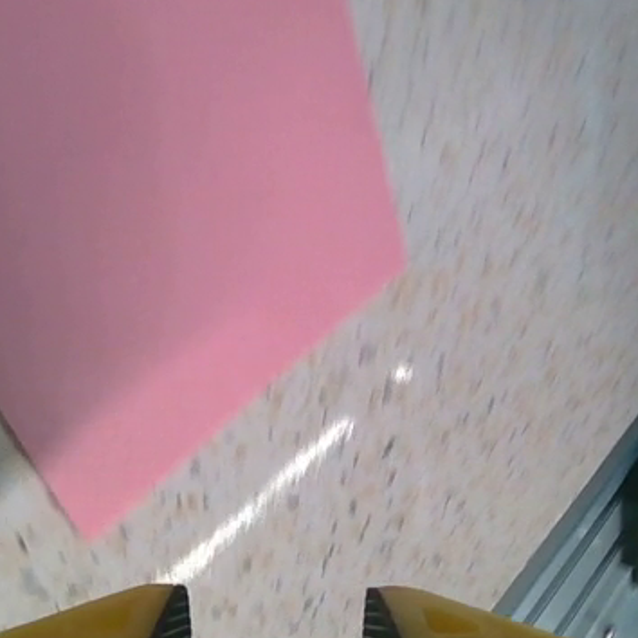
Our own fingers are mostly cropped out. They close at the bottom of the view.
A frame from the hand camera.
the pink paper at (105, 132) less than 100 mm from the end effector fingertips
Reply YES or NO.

YES

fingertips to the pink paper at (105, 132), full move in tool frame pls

left: 27 mm, then up: 55 mm, then forward: 44 mm

